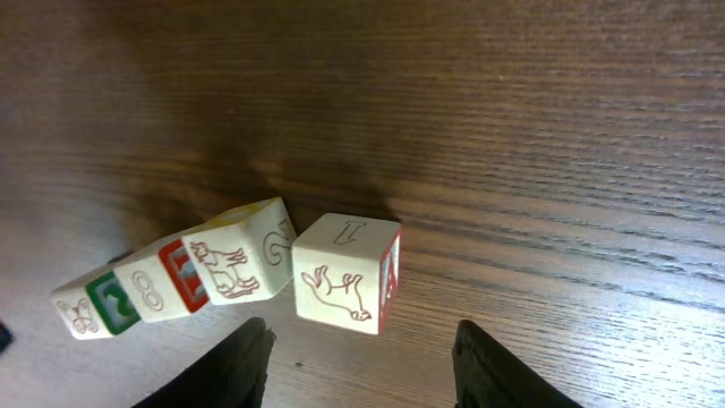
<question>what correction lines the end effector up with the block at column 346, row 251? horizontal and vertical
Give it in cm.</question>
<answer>0.4 cm to the left and 0.9 cm up, roughly.</answer>
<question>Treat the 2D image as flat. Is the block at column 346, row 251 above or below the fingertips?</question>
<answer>The block at column 346, row 251 appears above the fingertips in the 2D image.</answer>
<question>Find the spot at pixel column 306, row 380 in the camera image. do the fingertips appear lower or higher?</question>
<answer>In the camera image, the fingertips appear higher than the spot at pixel column 306, row 380.</answer>
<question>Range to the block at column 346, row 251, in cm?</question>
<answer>Roughly 11.7 cm.</answer>
